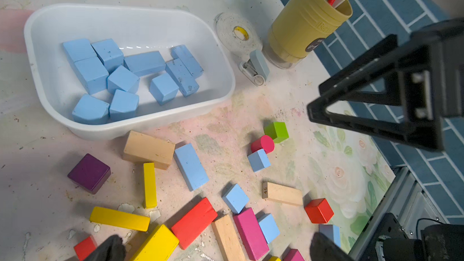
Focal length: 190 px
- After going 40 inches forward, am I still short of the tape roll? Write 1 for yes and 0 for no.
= 0
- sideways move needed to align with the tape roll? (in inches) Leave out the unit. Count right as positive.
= +2
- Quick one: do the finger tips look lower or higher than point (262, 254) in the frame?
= higher
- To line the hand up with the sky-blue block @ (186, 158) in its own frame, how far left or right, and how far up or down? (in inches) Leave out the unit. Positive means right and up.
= (-2, -3)
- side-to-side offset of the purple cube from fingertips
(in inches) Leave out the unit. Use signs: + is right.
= -5
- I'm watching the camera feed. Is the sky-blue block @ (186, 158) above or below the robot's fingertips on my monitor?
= above
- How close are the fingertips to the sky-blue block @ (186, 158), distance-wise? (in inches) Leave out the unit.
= 7
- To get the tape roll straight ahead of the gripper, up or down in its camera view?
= up
